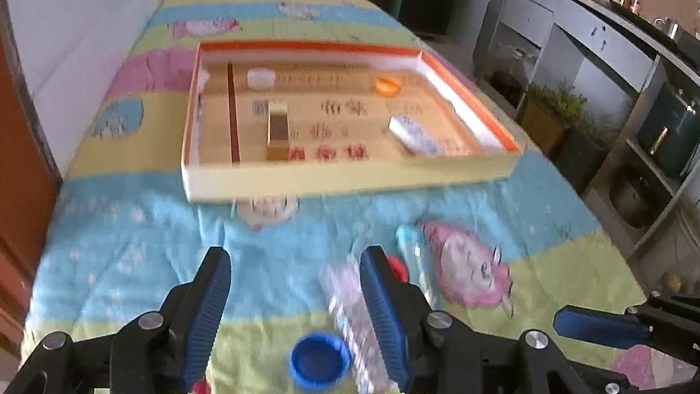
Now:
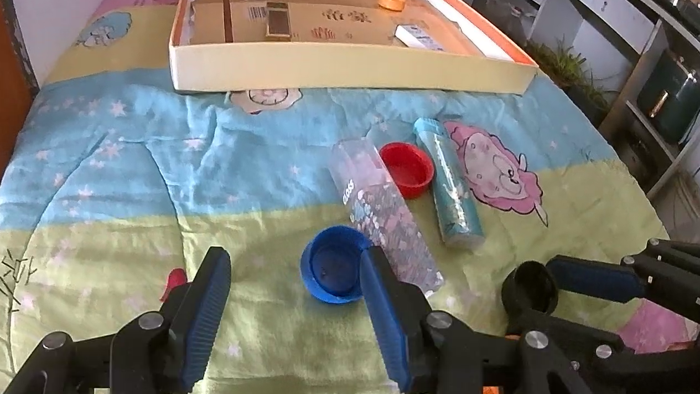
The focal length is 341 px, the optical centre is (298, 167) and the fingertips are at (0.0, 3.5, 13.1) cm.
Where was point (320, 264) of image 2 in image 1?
[306, 363]
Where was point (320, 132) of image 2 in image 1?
[313, 244]
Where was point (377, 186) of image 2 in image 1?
[355, 304]
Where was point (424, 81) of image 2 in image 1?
[410, 183]
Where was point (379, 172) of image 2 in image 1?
[358, 291]
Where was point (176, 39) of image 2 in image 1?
[187, 157]
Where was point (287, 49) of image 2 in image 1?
[284, 171]
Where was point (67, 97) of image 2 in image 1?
[91, 196]
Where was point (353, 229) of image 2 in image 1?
[334, 336]
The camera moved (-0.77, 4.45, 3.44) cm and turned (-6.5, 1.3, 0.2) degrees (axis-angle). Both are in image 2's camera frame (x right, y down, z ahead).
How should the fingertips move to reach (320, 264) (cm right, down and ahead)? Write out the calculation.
In image 1: (306, 363)
Lens distortion: too large to triangulate
Estimated depth ≈ 13.3 cm
Right of the camera = (x - centre x) × depth / focal length = (320 - 298) × 13.3 / 341 = 0.9 cm
Down from the camera = (y - centre y) × depth / focal length = (264 - 167) × 13.3 / 341 = 3.8 cm
Offset = (right, down, depth) - fingertips = (0.9, 3.8, 13.3) - (0.0, 3.5, 13.1) = (0.9, 0.3, 0.2) cm
Would the fingertips close on that exact spot? yes
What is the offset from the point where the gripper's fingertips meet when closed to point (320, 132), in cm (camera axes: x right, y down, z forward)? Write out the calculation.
In image 1: (313, 244)
Lens distortion: small
Without the rotation = (313, 244) rotated by (6.5, -1.3, -0.2) degrees = (305, 204)
Shift in y = 204 - 132 = 72 px
Pixels from centre = 204 - 167 = 37 px
Depth = (focal length × move down - pixels from centre × move ahead) / shift = (341 × 4.45 - 37 × 3.44) / 72 = (1517.45 - 127.28) / 72 = 1390.17 / 72 = 19.3 cm
Right of the camera = (x - centre x) × depth / focal length = (320 - 298) × 19.3 / 341 = 1.2 cm
Down from the camera = (y - centre y) × depth / focal length = (132 - 167) × 19.3 / 341 = -2.0 cm
Offset = (right, down, depth) - fingertips = (1.2, -2.0, 19.3) - (0.0, 3.5, 13.1) = (1.2, -5.5, 6.2) cm
Would the fingertips close on that exact spot? no
